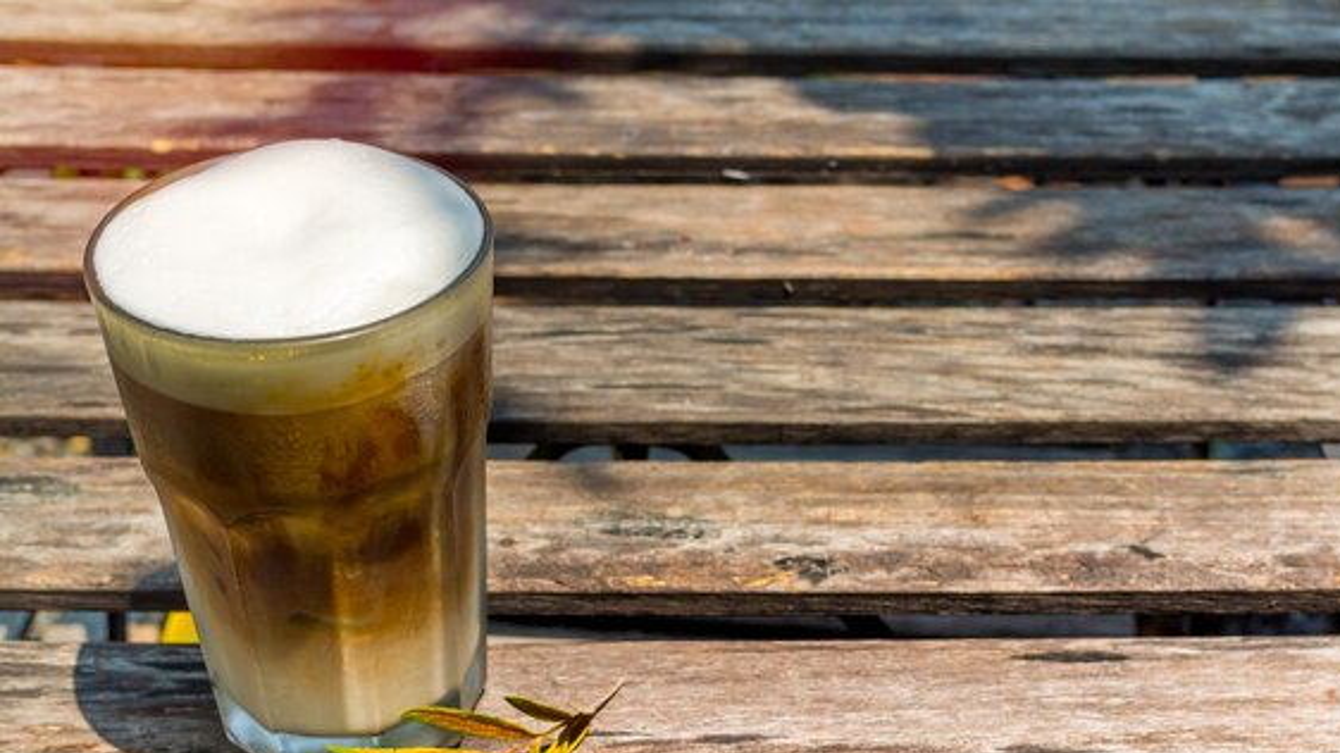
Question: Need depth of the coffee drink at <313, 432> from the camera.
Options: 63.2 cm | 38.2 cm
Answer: 63.2 cm

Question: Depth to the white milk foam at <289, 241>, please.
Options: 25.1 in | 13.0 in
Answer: 25.1 in

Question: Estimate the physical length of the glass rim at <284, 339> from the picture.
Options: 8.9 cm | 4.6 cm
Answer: 8.9 cm

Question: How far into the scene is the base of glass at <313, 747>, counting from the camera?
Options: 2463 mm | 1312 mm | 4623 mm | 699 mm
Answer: 699 mm

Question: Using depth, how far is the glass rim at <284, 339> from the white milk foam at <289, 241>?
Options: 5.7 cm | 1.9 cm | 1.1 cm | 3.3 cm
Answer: 3.3 cm

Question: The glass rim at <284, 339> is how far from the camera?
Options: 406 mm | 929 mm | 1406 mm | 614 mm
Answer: 614 mm

